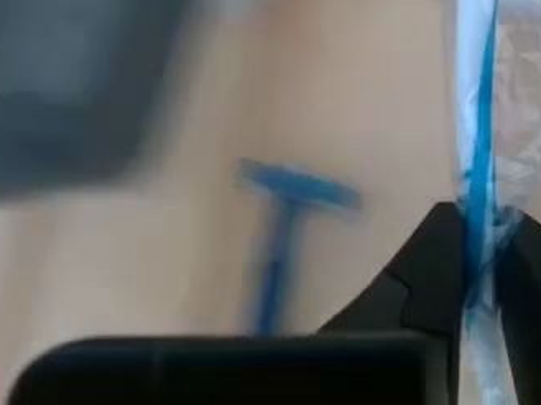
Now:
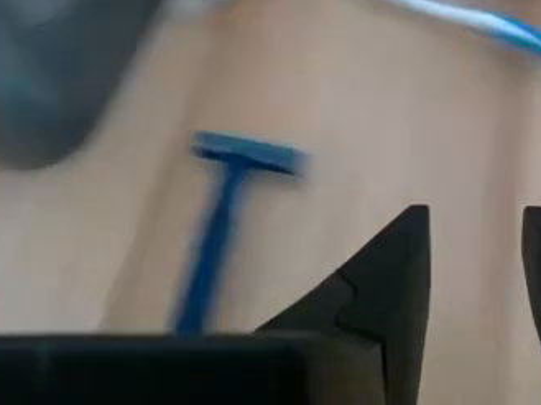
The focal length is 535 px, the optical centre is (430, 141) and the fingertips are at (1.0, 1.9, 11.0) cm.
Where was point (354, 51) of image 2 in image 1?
[410, 52]
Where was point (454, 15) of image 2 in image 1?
[528, 6]
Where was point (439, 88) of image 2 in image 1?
[512, 100]
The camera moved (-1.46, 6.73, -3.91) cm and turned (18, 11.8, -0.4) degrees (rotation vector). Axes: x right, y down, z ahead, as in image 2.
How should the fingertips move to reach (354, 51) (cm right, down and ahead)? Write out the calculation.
Same point in image 1: (410, 52)
Lens distortion: small
Corrected for the turn = (410, 52) rotated by (-18, -11.8, 0.4) degrees = (297, 221)
Disparity in y = 221 − 51 = 170 px
Pixels from centre = 221 − 141 = 80 px
Depth = (focal length × move down − pixels from centre × move ahead) ÷ disparity = (535 × 6.73 − 80 × (-3.91)) ÷ 170 = (3600.55 − (-312.8)) ÷ 170 = 3913.35 ÷ 170 = 23.0 cm
Right of the camera = (x − centre x) × depth ÷ focal length = (354 − 430) × 23.0 ÷ 535 = -3.3 cm
Down from the camera = (y − centre y) × depth ÷ focal length = (51 − 141) × 23.0 ÷ 535 = -3.9 cm
From the fingertips = (right, down, depth) − fingertips = (-3.3, -3.9, 23.0) − (1.0, 1.9, 11.0) = (-4.3, -5.8, 12.0) cm
Is that point where the fingertips would close? no
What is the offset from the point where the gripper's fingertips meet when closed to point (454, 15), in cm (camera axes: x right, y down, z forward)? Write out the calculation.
Same point in image 1: (528, 6)
Lens distortion: small
Corrected for the turn = (528, 6) rotated by (-18, -11.8, 0.4) degrees = (415, 178)
Disparity in y = 178 − 15 = 163 px
Pixels from centre = 178 − 141 = 37 px
Depth = (focal length × move down − pixels from centre × move ahead) ÷ disparity = (535 × 6.73 − 37 × (-3.91)) ÷ 163 = (3600.55 − (-144.67)) ÷ 163 = 3745.22 ÷ 163 = 23.0 cm
Right of the camera = (x − centre x) × depth ÷ focal length = (454 − 430) × 23.0 ÷ 535 = 1.0 cm
Down from the camera = (y − centre y) × depth ÷ focal length = (15 − 141) × 23.0 ÷ 535 = -5.4 cm
From the fingertips = (right, down, depth) − fingertips = (1.0, -5.4, 23.0) − (1.0, 1.9, 11.0) = (0.0, -7.3, 12.0) cm
Is that point where the fingertips would close? no
